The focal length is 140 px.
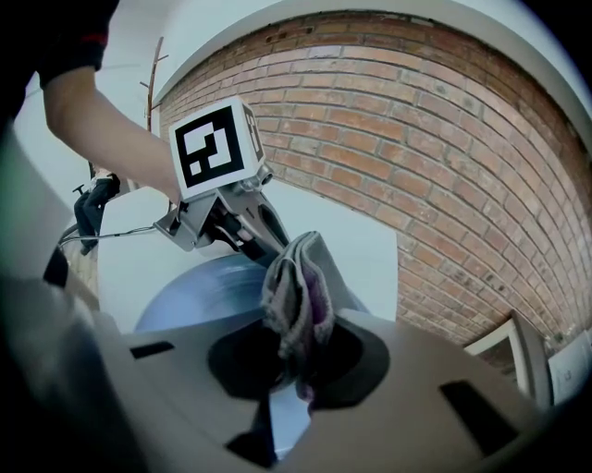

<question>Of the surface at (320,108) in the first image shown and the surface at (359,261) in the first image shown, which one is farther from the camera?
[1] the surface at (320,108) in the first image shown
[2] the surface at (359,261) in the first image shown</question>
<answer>1</answer>
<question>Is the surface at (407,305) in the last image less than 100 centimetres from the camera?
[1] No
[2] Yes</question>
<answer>2</answer>
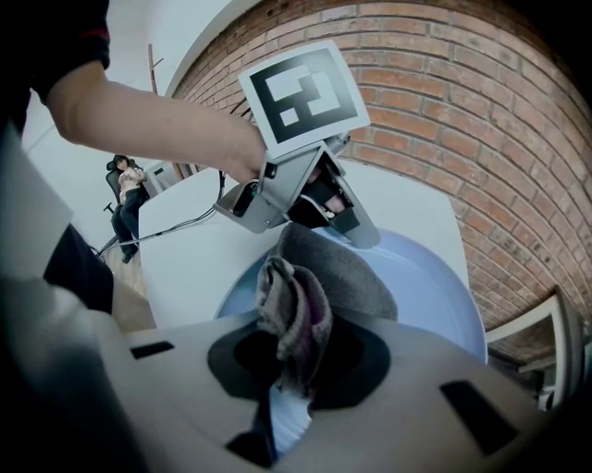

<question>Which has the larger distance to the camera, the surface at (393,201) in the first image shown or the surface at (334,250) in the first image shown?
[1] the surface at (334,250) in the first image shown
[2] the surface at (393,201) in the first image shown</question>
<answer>2</answer>
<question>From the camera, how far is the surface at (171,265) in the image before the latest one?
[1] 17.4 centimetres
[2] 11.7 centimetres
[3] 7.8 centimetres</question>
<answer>1</answer>
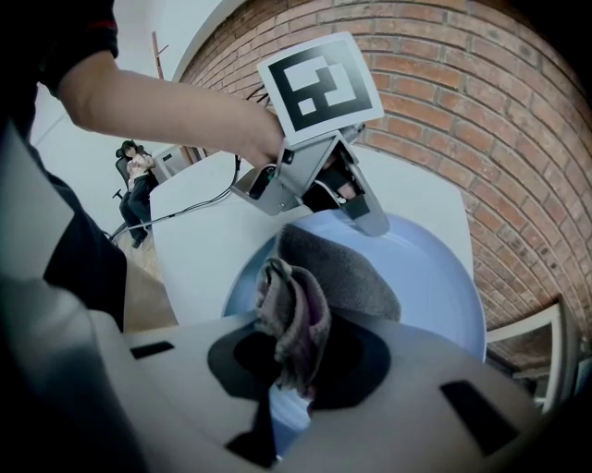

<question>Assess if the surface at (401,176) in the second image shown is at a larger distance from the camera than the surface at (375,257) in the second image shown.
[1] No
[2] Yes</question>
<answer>2</answer>
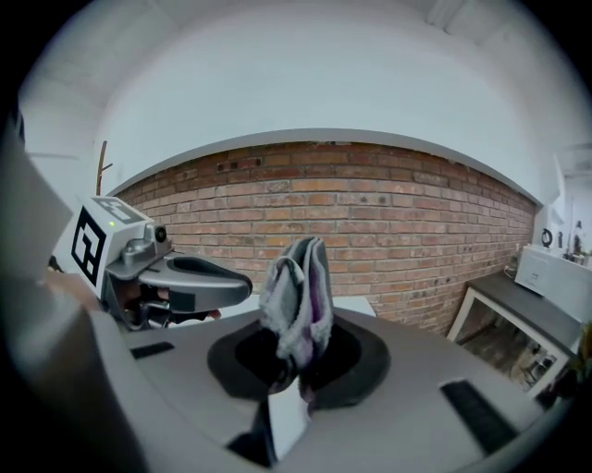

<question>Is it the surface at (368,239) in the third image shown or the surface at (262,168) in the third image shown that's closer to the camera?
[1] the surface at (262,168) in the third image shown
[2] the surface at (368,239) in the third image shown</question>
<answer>1</answer>
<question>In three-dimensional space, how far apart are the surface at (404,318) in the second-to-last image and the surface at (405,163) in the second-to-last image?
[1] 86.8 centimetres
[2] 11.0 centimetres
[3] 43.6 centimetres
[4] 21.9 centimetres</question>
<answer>3</answer>
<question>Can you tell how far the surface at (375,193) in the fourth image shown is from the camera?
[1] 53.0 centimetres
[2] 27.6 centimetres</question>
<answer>1</answer>
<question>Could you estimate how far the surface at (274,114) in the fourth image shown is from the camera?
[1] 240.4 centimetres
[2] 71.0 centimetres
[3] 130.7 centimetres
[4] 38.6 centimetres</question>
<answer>4</answer>
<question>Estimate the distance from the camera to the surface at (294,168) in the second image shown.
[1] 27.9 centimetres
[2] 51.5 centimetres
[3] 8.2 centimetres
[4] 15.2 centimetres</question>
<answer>3</answer>
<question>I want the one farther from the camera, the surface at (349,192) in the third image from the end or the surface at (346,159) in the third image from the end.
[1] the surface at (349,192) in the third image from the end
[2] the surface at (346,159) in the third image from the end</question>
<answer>2</answer>
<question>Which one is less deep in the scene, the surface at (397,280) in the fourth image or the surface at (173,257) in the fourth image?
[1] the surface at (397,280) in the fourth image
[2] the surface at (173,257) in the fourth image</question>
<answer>2</answer>
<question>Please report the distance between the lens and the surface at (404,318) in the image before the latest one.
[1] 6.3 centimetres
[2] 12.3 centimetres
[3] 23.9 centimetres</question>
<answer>2</answer>
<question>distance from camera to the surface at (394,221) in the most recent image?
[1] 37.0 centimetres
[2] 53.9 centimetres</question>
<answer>2</answer>
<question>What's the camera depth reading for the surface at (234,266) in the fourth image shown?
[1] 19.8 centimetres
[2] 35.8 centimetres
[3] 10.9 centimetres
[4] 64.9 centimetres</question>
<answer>4</answer>
